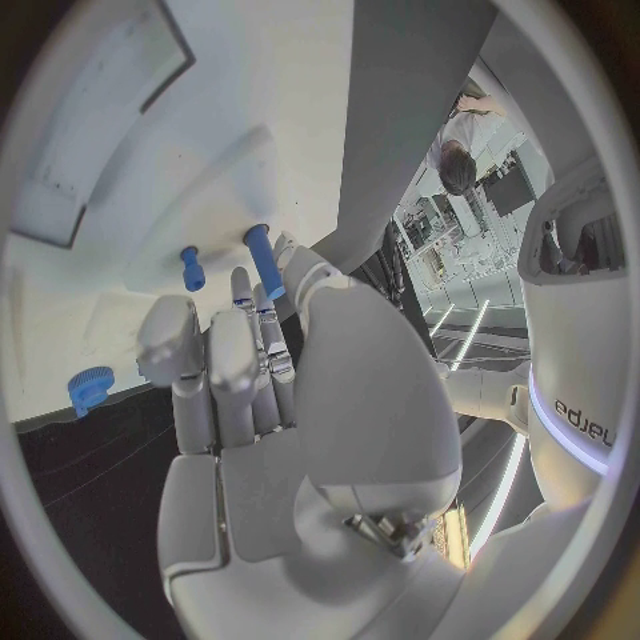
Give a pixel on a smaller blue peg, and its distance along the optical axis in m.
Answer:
[192, 267], 0.091 m

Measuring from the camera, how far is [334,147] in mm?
102

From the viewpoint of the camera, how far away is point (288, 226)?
15.4cm

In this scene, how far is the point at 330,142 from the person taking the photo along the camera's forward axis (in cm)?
9.6

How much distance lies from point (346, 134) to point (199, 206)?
0.10 meters

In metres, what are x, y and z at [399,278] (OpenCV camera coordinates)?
(0.319, -0.123, 0.619)

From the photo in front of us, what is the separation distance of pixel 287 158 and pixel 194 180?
54mm

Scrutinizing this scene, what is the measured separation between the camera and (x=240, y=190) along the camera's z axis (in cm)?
8.8

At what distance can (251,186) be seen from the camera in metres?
0.09

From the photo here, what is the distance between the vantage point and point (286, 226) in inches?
5.97

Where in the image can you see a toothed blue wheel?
(90, 387)

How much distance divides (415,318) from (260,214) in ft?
4.53

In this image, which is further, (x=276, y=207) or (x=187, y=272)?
(x=276, y=207)

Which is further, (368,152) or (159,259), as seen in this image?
(368,152)

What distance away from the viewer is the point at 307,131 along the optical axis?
80 millimetres

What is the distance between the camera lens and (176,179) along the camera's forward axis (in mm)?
57

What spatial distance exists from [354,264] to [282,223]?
43.0cm

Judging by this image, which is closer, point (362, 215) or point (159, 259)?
point (159, 259)

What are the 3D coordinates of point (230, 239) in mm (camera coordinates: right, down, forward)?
(-60, -46, 116)
